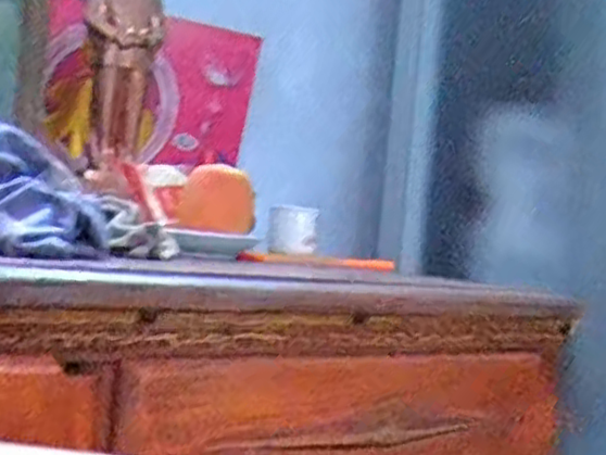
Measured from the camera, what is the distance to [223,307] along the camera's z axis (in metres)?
0.426

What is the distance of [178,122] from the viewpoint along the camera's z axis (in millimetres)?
1040

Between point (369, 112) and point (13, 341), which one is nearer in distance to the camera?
point (13, 341)

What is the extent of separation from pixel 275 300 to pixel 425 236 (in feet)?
2.554

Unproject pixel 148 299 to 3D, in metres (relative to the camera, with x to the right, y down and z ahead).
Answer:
(-0.083, 0.038, 0.404)

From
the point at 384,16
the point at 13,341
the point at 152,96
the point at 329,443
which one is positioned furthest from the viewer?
the point at 384,16

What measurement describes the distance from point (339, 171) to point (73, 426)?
2.983ft

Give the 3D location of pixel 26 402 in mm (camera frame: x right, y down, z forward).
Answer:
(-135, 85, 371)

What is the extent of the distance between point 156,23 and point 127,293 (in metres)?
0.527

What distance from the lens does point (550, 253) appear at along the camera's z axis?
3.494 ft

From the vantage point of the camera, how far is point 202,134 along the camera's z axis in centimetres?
105.3

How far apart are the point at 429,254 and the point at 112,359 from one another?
0.871m

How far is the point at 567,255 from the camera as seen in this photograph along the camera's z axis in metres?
1.050

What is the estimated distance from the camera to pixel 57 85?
0.951 meters

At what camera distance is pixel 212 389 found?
1.402 feet

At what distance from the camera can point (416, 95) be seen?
1.062 meters

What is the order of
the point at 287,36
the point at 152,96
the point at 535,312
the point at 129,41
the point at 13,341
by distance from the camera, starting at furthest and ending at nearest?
1. the point at 287,36
2. the point at 152,96
3. the point at 129,41
4. the point at 535,312
5. the point at 13,341

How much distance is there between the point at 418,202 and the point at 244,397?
750 millimetres

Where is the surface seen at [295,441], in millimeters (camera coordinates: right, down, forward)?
(-4, 127, 451)

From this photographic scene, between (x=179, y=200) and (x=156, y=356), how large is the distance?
0.272 metres

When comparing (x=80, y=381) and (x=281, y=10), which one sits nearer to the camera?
(x=80, y=381)

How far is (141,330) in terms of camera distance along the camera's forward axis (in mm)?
405

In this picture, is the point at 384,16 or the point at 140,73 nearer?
the point at 140,73
